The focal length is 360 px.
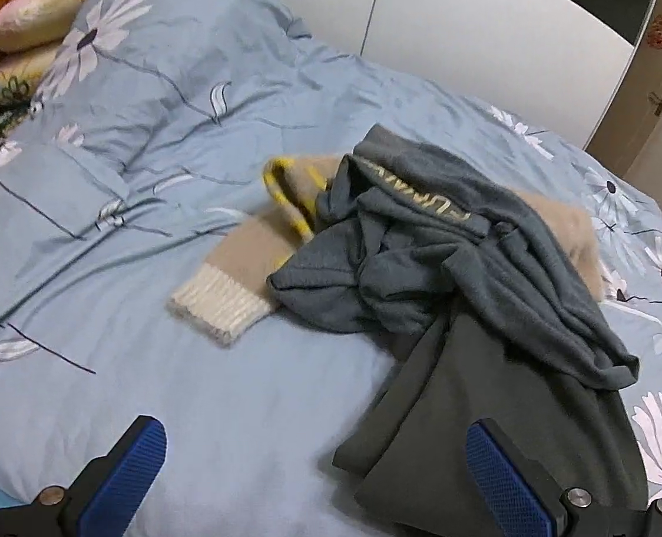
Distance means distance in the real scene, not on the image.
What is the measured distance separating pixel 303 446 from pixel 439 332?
0.435ft

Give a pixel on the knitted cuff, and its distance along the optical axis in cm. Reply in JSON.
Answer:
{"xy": [218, 311], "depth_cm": 27.6}

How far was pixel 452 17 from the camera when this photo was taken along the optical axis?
90.5 centimetres

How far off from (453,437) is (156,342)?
0.23m

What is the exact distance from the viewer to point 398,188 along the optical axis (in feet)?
1.00

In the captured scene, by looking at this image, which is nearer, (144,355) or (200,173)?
(144,355)

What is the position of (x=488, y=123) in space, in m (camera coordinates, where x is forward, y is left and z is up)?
(0.703, -0.348, 0.326)

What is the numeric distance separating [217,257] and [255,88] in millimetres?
394

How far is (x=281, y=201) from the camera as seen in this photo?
1.081ft

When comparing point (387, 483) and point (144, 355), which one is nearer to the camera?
point (387, 483)

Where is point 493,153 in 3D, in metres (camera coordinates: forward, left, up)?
(0.607, -0.304, 0.221)

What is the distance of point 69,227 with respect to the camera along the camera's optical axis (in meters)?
0.30

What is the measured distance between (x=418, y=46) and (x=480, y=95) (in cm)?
27.1

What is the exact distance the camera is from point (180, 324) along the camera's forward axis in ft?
0.90

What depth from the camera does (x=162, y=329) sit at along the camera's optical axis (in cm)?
26.7

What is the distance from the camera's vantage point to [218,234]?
0.35 metres

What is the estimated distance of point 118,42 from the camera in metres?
0.39

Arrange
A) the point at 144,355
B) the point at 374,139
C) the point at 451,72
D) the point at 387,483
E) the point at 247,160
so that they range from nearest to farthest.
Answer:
1. the point at 387,483
2. the point at 144,355
3. the point at 374,139
4. the point at 247,160
5. the point at 451,72

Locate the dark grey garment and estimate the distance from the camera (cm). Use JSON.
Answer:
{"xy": [445, 428], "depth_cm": 20.3}
